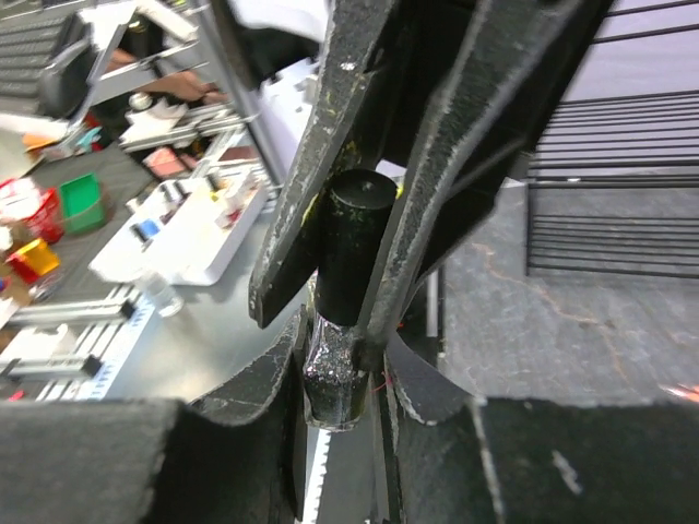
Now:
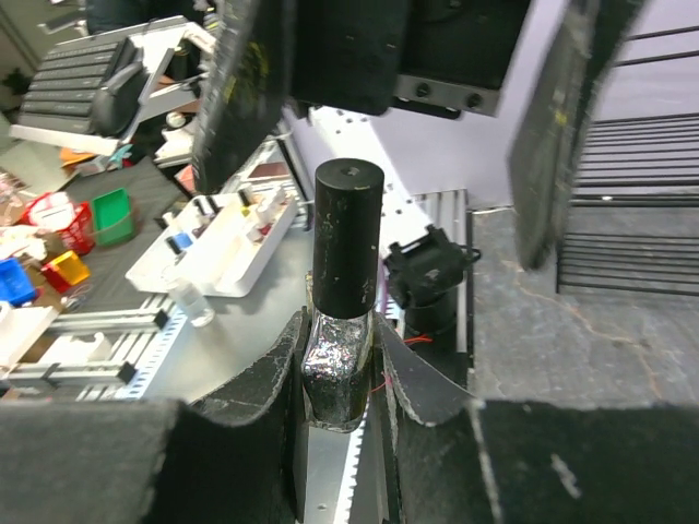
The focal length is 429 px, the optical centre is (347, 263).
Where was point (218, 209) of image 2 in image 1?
[186, 194]
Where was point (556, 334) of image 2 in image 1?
[525, 317]
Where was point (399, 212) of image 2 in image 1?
hidden
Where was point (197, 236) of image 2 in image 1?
[164, 223]
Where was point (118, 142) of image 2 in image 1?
[68, 125]
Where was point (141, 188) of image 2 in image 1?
[111, 173]
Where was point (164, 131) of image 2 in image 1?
[128, 114]
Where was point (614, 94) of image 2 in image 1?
[586, 75]
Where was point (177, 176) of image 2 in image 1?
[147, 160]
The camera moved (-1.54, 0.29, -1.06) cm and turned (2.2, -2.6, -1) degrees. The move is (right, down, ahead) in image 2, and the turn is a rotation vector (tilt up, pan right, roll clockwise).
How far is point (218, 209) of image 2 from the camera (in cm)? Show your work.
In image 1: (186, 194)
Lens distortion: small
Corrected for the turn = (186, 194) rotated by (-2.2, 2.6, 1) degrees = (210, 209)
Parallax in x = 210 - 218 = -8 px, too small to triangulate
Estimated depth ≈ 90.0 cm
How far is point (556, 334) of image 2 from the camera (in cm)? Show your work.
In image 1: (525, 317)
Lens distortion: small
Corrected for the turn = (525, 317) rotated by (-2.2, 2.6, 1) degrees = (548, 338)
Parallax in x = 548 - 556 = -8 px, too small to triangulate
Estimated depth ≈ 51.2 cm
